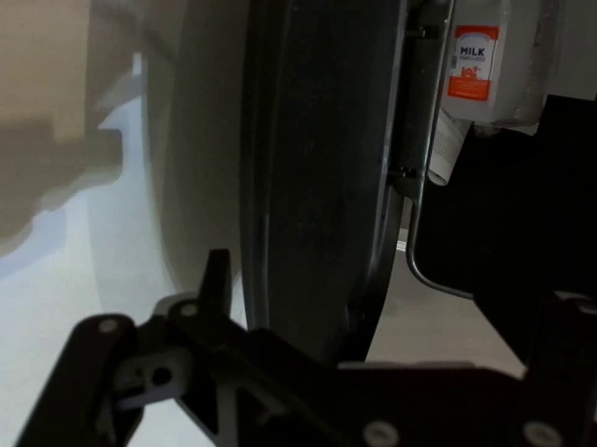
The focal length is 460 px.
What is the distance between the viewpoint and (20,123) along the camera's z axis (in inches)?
5.94

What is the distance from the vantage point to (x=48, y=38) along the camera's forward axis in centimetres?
15.0

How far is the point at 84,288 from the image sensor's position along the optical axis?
7.51 inches

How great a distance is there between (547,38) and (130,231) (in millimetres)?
753

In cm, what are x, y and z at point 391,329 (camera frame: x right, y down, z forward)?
(15.5, 17.8, 77.6)

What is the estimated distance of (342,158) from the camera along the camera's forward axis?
1.235ft

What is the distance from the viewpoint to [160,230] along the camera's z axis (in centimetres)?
21.8

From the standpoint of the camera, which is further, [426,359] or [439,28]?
[426,359]

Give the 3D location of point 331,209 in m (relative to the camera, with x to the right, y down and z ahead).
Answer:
(0.027, -0.011, 0.375)

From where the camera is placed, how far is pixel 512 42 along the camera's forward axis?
0.662m

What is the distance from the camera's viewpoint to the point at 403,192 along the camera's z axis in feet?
1.530

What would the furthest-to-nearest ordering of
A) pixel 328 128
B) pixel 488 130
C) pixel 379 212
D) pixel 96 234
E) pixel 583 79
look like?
pixel 488 130, pixel 583 79, pixel 379 212, pixel 328 128, pixel 96 234

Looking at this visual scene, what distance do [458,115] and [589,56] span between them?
19.0cm

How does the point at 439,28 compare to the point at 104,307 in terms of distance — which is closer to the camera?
the point at 104,307

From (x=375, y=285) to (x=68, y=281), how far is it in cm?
35.3

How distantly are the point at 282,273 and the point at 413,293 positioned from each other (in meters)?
0.625

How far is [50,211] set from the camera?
6.62 inches
